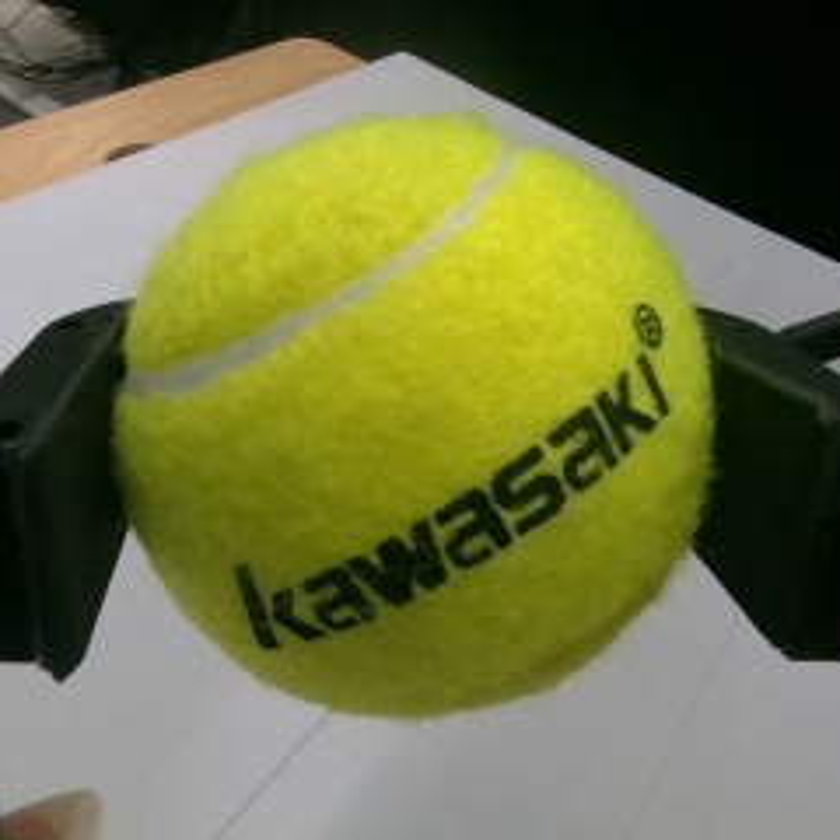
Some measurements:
Q: Let's figure out how wide the tennis ball at (414, 400) is. Tell me briefly.
A: That'd be about 5.5 cm.
Q: The tennis ball at (414, 400) is how far from the camera? Tell me briefly.
A: The depth is 5.5 cm.
